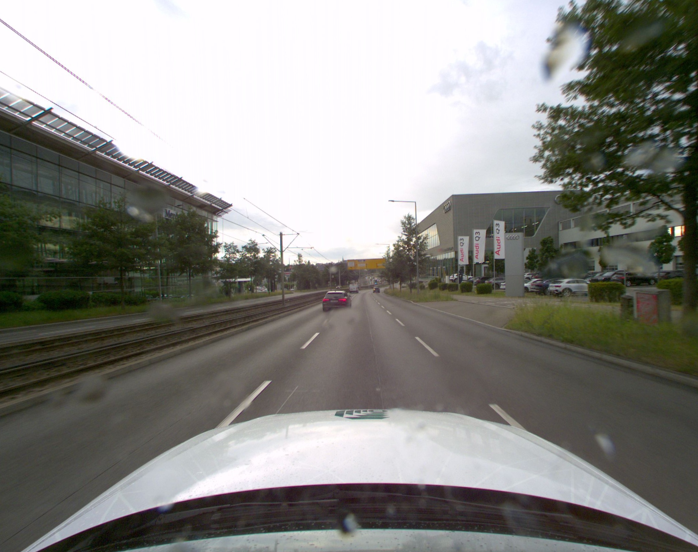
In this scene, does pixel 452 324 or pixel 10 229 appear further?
pixel 10 229

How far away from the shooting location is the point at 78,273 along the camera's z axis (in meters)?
28.9

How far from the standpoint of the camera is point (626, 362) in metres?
5.91

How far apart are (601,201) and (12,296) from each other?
127 ft

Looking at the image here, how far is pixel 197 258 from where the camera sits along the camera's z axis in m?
41.3

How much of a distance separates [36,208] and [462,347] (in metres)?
26.1

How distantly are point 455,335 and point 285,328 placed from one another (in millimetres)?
6523

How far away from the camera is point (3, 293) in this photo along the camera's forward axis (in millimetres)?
26724

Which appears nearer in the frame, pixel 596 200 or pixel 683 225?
pixel 683 225

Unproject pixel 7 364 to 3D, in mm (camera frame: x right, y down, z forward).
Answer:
(-7908, 2050, 7638)

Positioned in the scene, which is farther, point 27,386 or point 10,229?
point 10,229

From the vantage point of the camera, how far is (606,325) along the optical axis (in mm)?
7829

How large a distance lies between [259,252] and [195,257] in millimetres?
21723

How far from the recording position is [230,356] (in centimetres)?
745

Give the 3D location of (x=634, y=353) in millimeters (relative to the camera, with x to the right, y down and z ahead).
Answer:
(5598, 1494, 6112)

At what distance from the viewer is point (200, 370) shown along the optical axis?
6.20 m

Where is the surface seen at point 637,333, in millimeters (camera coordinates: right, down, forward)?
(6597, 1295, 7142)

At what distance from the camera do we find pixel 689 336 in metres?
5.77

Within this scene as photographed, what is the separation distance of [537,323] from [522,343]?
217 cm

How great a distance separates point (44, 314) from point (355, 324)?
82.0ft

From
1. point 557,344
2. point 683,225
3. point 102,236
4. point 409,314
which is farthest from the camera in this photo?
point 102,236

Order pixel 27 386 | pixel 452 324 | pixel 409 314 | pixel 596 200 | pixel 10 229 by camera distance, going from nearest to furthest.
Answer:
pixel 27 386 < pixel 596 200 < pixel 452 324 < pixel 409 314 < pixel 10 229

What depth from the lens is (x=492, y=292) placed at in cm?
3586
